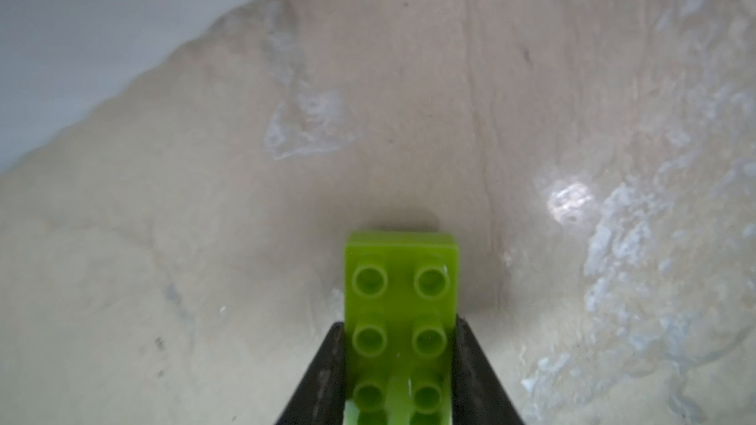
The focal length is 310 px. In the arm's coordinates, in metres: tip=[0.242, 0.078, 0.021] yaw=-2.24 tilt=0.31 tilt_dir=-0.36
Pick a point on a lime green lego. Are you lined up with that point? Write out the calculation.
Lime green lego: pixel (401, 268)
Spot straight below the gripper: (400, 345)
Gap right in the image ≈ 0.002 m
Gap up in the image ≈ 0.027 m
Image right, in the arm's axes = (cos(yaw), sin(yaw)) = (cos(-2.24), sin(-2.24)) = (-0.620, -0.784)
Image up, in the arm's axes = (-sin(yaw), cos(yaw)) = (0.784, -0.620)
Move = gap right × image right + gap up × image up = 0.002 × (-0.620, -0.784) + 0.027 × (0.784, -0.620) = (0.020, -0.018) m
Target = tip + move = (0.242, 0.078) + (0.020, -0.018) = (0.262, 0.060) m
Length of the move = √(0.020² + (-0.018)²) = 0.027 m
Lined up (within 0.02 m)? 0.027 ≥ 0.02, so no
